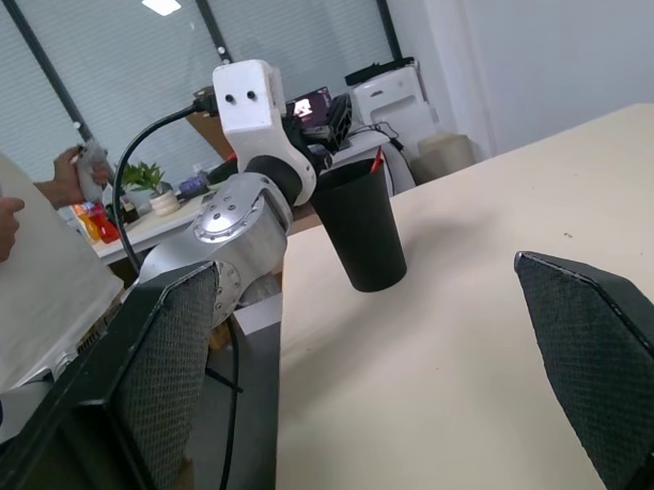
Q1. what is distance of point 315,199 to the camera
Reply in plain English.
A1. The camera is separated from point 315,199 by 37.7 centimeters.

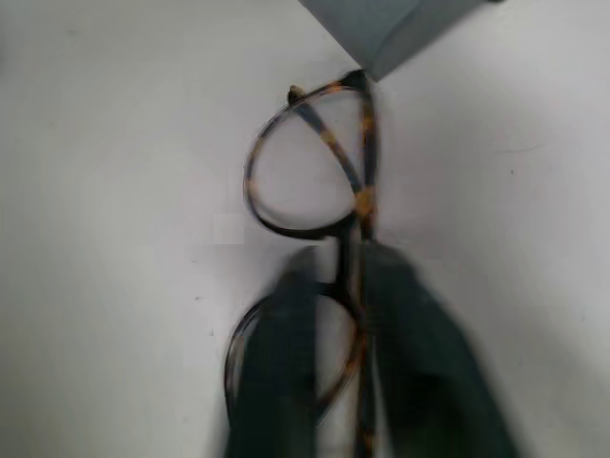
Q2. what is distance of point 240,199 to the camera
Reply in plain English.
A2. The camera is separated from point 240,199 by 12.4 centimeters.

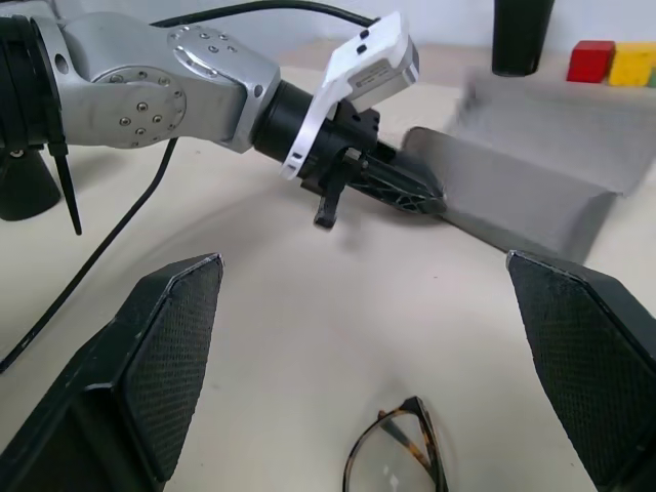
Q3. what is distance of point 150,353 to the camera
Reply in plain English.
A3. The camera is separated from point 150,353 by 6.3 centimeters.

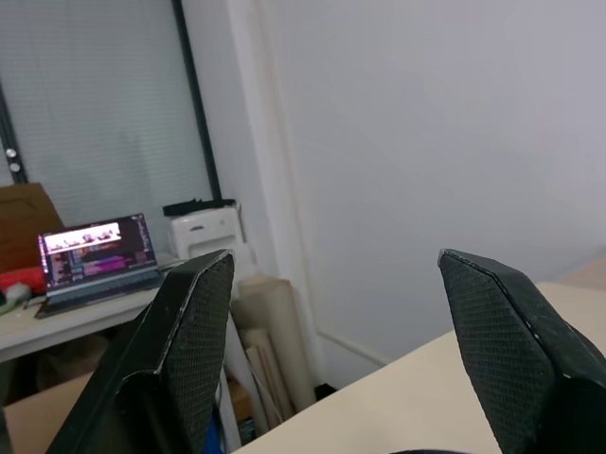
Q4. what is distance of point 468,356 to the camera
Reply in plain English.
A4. The camera is separated from point 468,356 by 9.1 centimeters.

